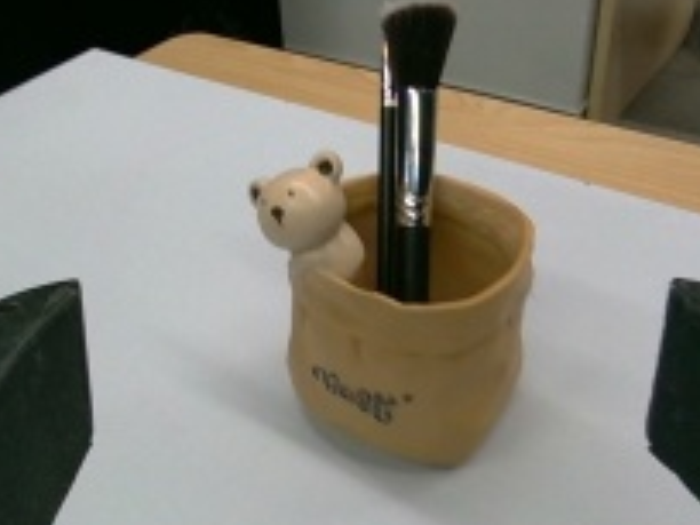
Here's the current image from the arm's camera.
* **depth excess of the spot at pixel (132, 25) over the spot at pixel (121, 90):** 86.4 cm.
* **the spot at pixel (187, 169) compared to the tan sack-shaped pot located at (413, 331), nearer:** The tan sack-shaped pot located at (413, 331).
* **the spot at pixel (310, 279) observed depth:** 23.1 cm.
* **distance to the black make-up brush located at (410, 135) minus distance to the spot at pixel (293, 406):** -3.8 cm.
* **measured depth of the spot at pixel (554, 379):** 28.9 cm.
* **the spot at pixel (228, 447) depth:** 27.3 cm.
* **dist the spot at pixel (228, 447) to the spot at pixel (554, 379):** 12.6 cm.
